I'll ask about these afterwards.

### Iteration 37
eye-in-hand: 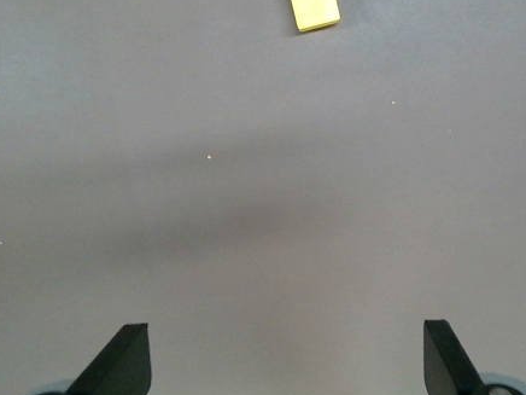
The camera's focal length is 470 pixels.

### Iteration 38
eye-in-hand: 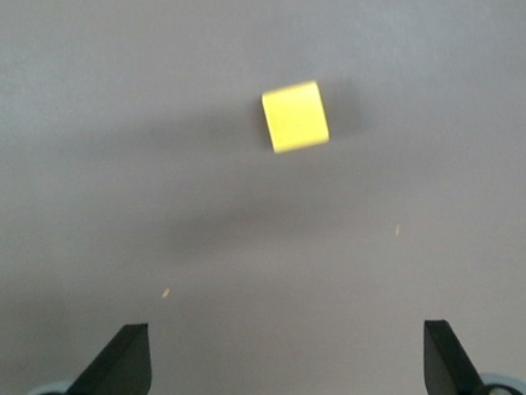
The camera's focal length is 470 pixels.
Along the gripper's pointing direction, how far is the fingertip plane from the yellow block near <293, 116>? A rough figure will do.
25cm
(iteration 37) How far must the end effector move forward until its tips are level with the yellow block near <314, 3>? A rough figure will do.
38cm
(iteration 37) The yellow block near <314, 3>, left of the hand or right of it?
right
